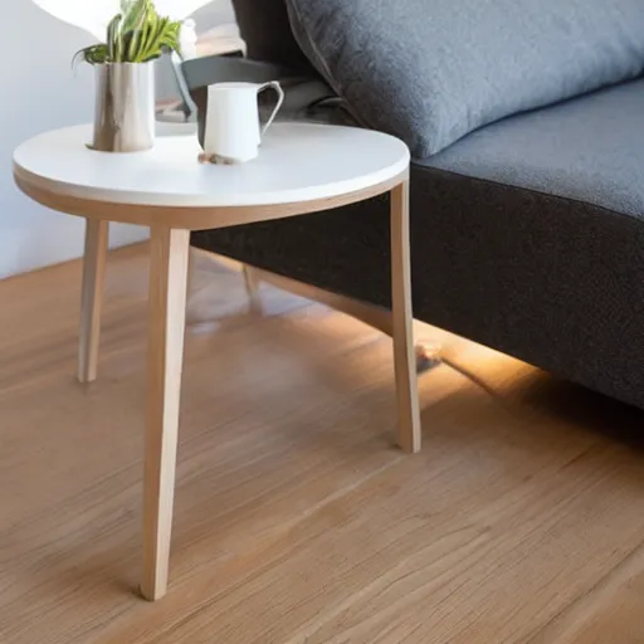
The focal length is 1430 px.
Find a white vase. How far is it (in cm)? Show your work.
Location: (125, 107)
Opposite edges: (122, 151), (127, 63)
Span in the image = √((127 - 122)² + (151 - 63)²) = 88 px
Real span ≈ 11.4 cm
Depth = focal length · real span / span in the image = 1430 · 11.4 / 88 = 185.2 cm
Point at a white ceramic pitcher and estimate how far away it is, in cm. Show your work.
Location: (235, 121)
Opposite edges: (216, 162), (253, 83)
Span in the image = √((253 - 216)² + (162 - 83)²) = 87 px
Real span ≈ 10.9 cm
Depth = focal length · real span / span in the image = 1430 · 10.9 / 87 = 179.2 cm
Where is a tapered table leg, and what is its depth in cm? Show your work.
Location: (164, 401)
Opposite edges: (151, 600), (171, 230)
Span in the image = √((171 - 151)² + (600 - 230)²) = 371 px
Real span ≈ 43.4 cm
Depth = focal length · real span / span in the image = 1430 · 43.4 / 371 = 167.3 cm
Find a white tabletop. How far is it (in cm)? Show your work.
Location: (210, 184)
Opposite edges: (18, 172), (406, 165)
Span in the image = √((406 - 18)² + (172 - 165)²) = 388 px
Real span ≈ 47.7 cm
Depth = focal length · real span / span in the image = 1430 · 47.7 / 388 = 175.8 cm
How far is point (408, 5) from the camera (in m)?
2.067
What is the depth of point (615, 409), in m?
2.178
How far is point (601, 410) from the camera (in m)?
2.176
